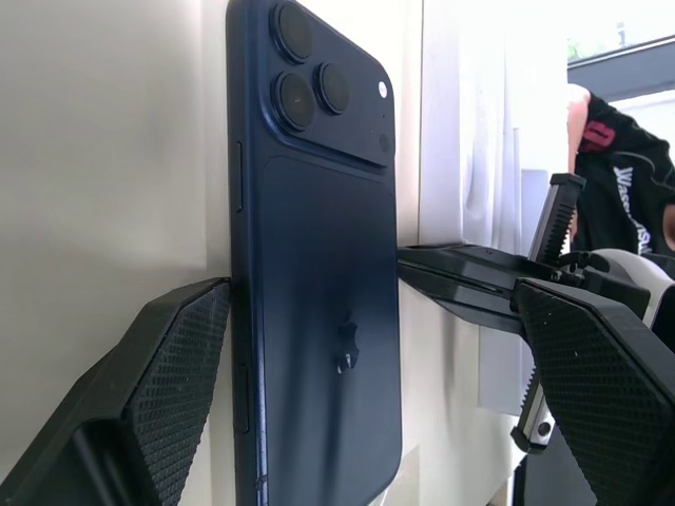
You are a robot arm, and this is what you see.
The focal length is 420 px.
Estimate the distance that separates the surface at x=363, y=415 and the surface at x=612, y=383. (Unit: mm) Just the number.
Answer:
85
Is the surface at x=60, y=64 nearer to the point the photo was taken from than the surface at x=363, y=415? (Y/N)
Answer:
Y.
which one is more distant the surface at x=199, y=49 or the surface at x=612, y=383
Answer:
surface at x=199, y=49
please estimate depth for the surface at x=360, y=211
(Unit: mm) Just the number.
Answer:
136
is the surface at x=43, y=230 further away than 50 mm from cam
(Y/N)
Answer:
Y.
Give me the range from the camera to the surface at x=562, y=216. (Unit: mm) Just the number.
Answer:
191
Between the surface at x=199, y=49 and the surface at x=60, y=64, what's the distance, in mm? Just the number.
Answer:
32
